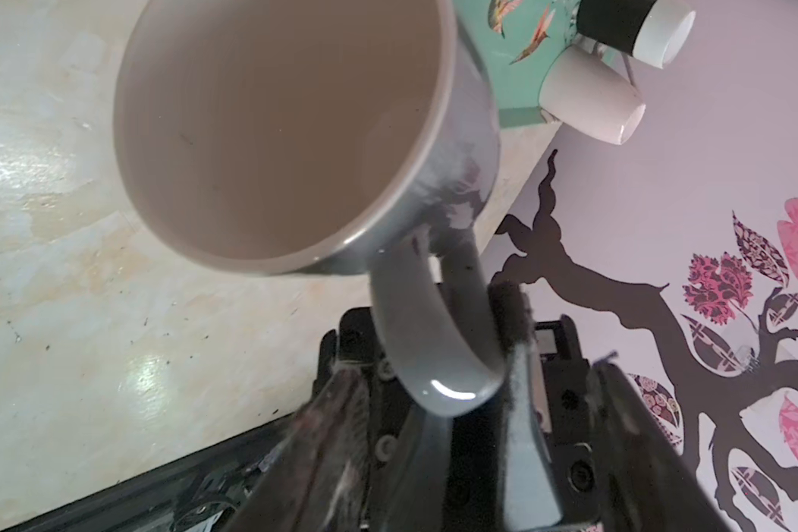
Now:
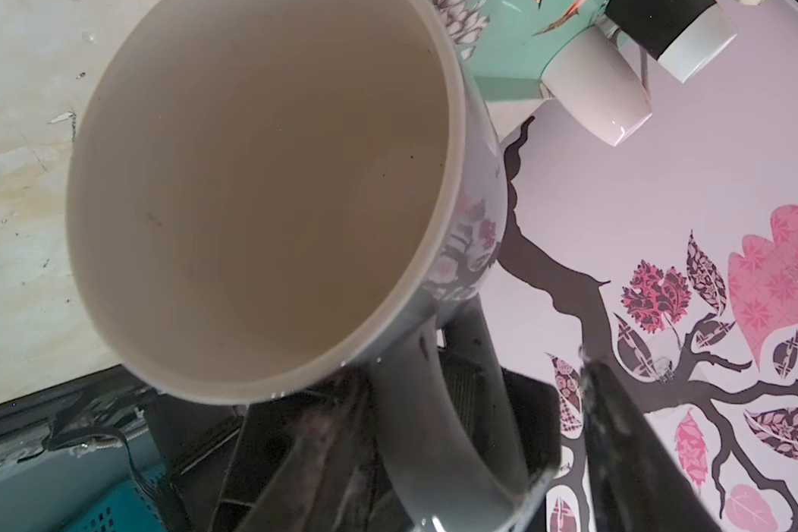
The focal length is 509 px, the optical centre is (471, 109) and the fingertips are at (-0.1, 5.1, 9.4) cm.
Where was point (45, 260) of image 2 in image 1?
[145, 318]
